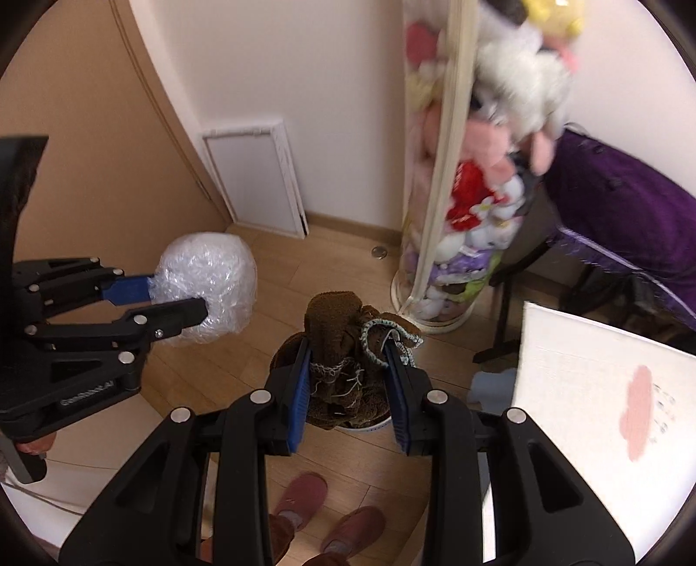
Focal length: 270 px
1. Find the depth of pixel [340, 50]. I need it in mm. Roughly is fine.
~456 millimetres
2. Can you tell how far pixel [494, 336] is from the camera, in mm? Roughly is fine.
~778 millimetres
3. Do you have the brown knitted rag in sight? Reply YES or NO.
YES
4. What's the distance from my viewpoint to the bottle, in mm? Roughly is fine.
Can't see any bottle
